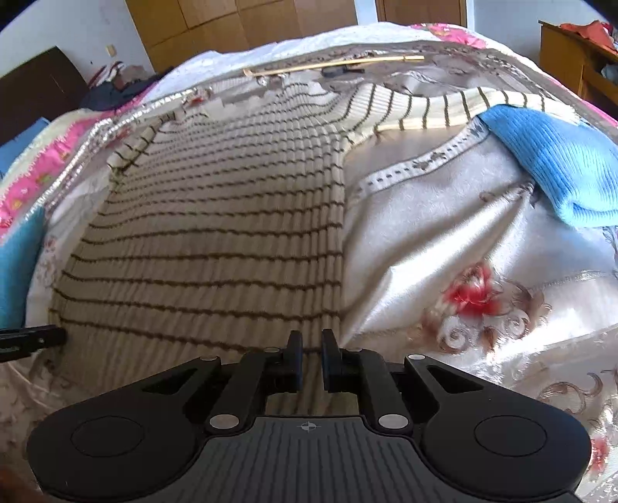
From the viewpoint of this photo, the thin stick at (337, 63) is 57 centimetres away.
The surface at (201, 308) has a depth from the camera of 22 centimetres.
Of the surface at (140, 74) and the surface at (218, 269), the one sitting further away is the surface at (140, 74).
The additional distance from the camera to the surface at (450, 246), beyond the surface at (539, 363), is 7 centimetres.
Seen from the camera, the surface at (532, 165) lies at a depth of 21 centimetres.
